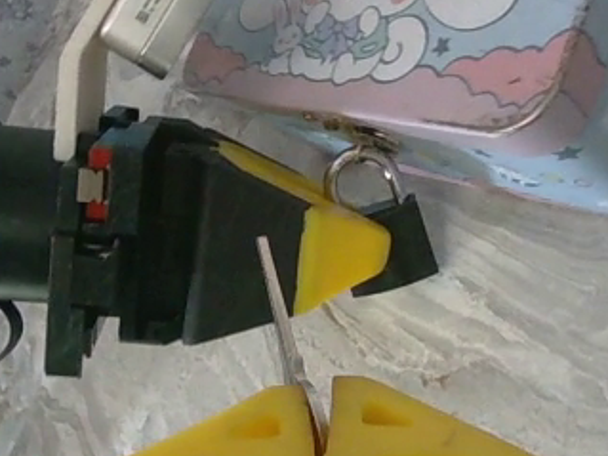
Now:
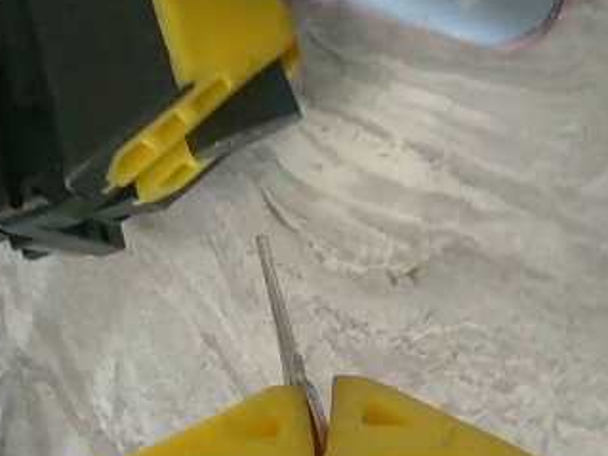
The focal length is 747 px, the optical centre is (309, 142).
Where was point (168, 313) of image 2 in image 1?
[209, 380]
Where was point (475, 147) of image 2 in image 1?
[510, 288]
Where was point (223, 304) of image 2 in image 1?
[265, 379]
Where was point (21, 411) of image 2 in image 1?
[36, 447]
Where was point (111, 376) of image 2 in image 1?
[139, 427]
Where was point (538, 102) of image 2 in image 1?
[565, 263]
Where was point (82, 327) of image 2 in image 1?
[118, 379]
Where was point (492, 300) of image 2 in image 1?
[506, 411]
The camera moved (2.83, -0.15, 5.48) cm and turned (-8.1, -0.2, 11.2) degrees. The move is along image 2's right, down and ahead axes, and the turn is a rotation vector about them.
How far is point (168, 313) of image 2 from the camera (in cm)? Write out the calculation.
In image 1: (209, 380)
Lens distortion: small
Without the rotation = (209, 380) rotated by (8.1, 0.2, -11.2) degrees = (251, 282)
Shift in x = 251 - 168 = 83 px
Pixels from centre = 251 - 309 = -58 px
Depth = (focal length · move right - pixels from centre · move ahead) / shift = (747 · 2.83 - (-58) · 5.48) / 83 = (2114.01 - (-317.84)) / 83 = 2431.85 / 83 = 29.3 cm
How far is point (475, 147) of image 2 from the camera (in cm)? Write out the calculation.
In image 1: (510, 288)
Lens distortion: small
Without the rotation = (510, 288) rotated by (8.1, 0.2, -11.2) degrees = (524, 140)
Shift in x = 524 - 475 = 49 px
Pixels from centre = 524 - 309 = 215 px
Depth = (focal length · move right - pixels from centre · move ahead) / shift = (747 · 2.83 - 215 · 5.48) / 49 = (2114.01 - 1178.2) / 49 = 935.81 / 49 = 19.1 cm
